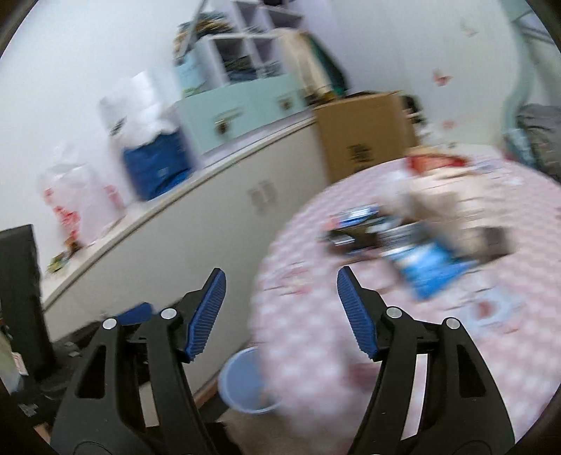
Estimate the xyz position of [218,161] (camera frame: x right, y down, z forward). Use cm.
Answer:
(-24.9, -21.3, 81.0)

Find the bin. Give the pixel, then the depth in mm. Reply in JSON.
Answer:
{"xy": [242, 378], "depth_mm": 604}

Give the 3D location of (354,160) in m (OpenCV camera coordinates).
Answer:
(0.377, -0.288, 1.053)

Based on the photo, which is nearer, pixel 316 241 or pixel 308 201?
pixel 316 241

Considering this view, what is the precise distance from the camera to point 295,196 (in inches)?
40.28

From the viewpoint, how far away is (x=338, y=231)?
243 mm

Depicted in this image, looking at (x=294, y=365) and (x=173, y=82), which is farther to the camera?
(x=173, y=82)

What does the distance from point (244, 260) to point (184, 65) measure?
3.360 ft

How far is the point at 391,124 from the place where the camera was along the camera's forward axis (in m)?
0.836

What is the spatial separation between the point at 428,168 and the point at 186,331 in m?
0.338

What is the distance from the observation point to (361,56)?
1.208 m

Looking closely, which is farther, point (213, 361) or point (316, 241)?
point (213, 361)

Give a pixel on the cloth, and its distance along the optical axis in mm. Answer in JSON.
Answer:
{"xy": [316, 333], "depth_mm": 172}

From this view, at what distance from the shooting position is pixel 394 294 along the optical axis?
0.574ft

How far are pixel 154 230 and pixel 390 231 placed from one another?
602mm

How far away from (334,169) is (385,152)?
1.052 feet

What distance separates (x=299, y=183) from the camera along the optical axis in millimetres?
1041

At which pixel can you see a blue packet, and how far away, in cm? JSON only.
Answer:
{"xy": [428, 266], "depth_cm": 16.0}

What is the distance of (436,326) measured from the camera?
0.205ft

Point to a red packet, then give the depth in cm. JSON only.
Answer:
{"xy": [435, 163], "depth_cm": 25.5}

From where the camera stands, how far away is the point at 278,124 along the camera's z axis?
1.040 m
